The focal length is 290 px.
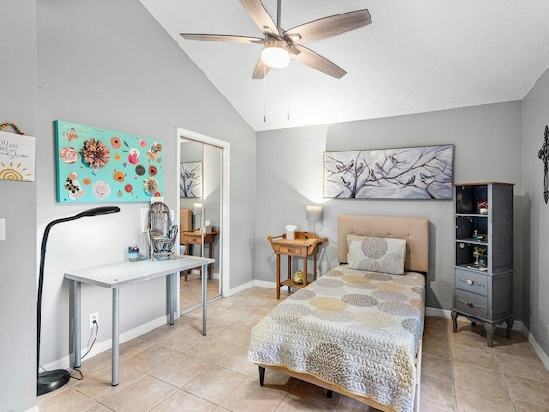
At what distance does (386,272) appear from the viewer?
3.29 meters

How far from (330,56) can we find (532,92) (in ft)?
6.59

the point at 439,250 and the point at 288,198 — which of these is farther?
the point at 288,198

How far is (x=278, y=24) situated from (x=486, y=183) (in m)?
2.39

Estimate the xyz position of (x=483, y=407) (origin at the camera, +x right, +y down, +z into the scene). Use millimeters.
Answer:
(1415, 1361, 1912)

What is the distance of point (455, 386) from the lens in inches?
84.4

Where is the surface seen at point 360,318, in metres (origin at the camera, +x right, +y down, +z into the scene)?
(0.61, 0.80, 2.04)

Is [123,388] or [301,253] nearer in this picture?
[123,388]

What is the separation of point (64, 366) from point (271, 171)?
130 inches

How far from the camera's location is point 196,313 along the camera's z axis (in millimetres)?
3650

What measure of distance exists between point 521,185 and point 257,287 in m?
3.68

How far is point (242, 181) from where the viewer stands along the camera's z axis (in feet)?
14.8

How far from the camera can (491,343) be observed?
2.69 meters

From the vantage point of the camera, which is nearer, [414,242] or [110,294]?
[110,294]

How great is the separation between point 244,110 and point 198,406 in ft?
11.7

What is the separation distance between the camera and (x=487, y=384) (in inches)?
84.7

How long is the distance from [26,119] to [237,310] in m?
2.83

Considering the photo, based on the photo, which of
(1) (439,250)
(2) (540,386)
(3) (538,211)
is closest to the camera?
(2) (540,386)

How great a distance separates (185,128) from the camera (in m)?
3.50

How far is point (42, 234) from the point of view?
2339 millimetres

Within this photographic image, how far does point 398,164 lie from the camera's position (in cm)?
359

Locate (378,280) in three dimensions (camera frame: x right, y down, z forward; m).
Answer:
(1.10, 0.78, 3.02)

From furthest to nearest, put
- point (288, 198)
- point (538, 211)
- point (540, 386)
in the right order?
point (288, 198), point (538, 211), point (540, 386)
